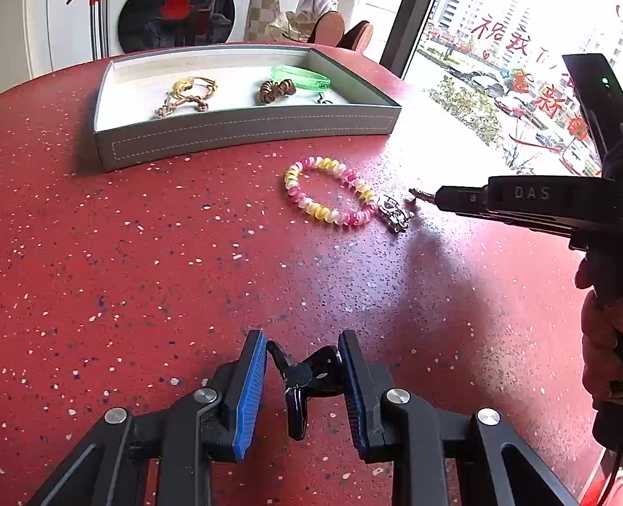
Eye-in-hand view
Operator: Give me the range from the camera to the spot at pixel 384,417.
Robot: approx. 2.8 inches
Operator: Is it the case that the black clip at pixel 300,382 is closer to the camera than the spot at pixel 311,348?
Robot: yep
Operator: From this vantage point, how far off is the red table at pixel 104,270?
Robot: approx. 5.5 inches
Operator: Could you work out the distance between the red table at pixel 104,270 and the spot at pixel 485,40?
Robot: approx. 45.1 inches
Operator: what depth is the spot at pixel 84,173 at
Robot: approx. 7.1 inches
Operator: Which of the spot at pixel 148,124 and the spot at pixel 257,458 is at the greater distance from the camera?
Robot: the spot at pixel 148,124
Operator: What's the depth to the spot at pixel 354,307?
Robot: approx. 6.5 inches
